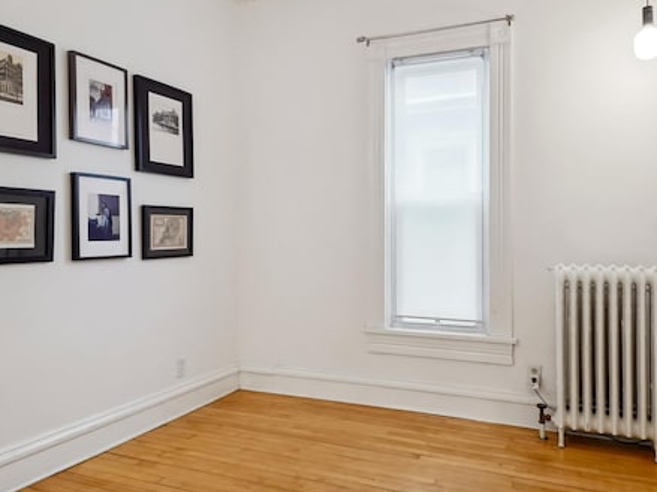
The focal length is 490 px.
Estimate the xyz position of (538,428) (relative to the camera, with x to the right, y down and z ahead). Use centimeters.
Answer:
(126, 110, 280)

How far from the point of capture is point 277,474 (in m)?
2.37

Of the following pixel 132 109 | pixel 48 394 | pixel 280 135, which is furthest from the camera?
pixel 280 135

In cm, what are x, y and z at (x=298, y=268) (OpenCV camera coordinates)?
(-21, 17, 358)

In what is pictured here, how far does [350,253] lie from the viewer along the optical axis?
3394 mm

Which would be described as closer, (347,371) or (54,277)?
(54,277)

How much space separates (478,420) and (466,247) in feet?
3.58

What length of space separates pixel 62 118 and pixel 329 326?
2.01 meters

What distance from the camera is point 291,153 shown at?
11.8ft

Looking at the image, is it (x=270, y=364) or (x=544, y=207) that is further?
(x=270, y=364)

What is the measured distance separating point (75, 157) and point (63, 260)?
53cm

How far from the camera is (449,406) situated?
10.0ft

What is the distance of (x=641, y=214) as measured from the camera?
2578 millimetres

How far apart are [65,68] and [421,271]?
2287 millimetres

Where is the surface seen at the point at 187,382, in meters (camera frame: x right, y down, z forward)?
(-0.92, 0.91, 3.32)

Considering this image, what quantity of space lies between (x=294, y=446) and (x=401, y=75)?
7.92 ft

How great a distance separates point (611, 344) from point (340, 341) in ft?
5.66

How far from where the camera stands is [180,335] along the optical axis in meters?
3.29

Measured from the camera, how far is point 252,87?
3753mm

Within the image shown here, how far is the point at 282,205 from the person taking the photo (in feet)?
11.9

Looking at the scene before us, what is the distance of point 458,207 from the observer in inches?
121

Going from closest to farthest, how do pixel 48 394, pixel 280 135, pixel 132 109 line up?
pixel 48 394 < pixel 132 109 < pixel 280 135

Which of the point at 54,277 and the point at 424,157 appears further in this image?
the point at 424,157
